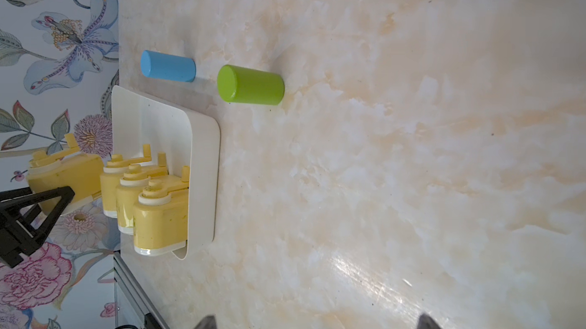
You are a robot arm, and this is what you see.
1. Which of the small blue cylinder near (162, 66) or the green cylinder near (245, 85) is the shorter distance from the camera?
green cylinder
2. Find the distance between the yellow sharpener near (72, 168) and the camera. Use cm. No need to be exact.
39
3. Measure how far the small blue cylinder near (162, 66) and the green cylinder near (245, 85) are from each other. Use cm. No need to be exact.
17
